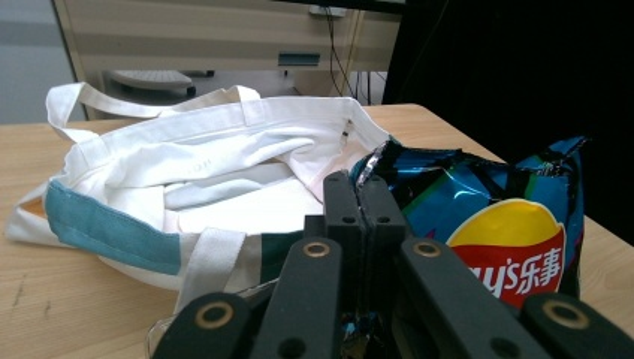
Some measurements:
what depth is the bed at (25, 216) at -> I don't see a bed.
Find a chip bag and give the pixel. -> (507, 240)
